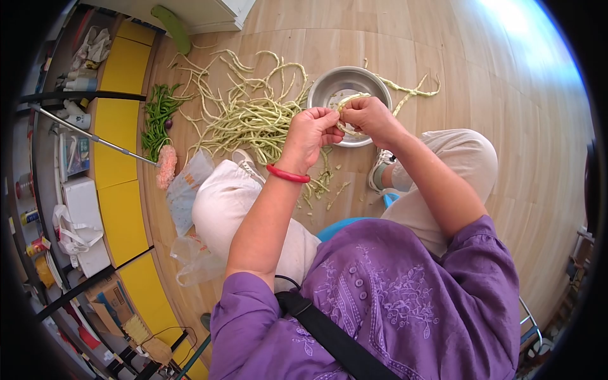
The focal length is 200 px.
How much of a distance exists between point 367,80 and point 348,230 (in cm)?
52.4

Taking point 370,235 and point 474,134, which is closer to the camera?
point 474,134

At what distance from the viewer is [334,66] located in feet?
2.09

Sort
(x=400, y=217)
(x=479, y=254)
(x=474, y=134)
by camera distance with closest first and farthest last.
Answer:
(x=479, y=254)
(x=474, y=134)
(x=400, y=217)

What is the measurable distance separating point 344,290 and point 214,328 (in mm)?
190

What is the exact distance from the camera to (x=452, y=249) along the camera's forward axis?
0.23 metres

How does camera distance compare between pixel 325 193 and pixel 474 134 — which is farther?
pixel 325 193

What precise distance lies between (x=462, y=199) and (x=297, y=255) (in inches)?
13.02

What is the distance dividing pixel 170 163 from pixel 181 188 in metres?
0.14

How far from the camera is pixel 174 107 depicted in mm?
810

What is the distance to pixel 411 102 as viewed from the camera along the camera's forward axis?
61.3cm

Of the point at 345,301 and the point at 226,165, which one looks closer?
the point at 345,301

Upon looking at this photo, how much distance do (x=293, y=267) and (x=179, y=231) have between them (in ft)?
2.35

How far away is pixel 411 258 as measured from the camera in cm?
25.3

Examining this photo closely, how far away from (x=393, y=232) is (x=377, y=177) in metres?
0.31

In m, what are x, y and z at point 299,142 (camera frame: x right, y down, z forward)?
(-0.005, -0.068, 0.285)

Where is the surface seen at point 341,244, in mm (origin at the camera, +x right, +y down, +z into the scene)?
(86, 125, 414)

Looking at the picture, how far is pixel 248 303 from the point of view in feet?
0.72

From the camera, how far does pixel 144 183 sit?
987 mm

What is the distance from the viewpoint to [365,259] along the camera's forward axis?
30.0 centimetres

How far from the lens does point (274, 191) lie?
29.1cm

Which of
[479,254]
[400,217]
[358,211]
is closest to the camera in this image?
[479,254]

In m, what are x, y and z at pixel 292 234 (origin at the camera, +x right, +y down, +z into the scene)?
(-0.022, 0.100, 0.414)
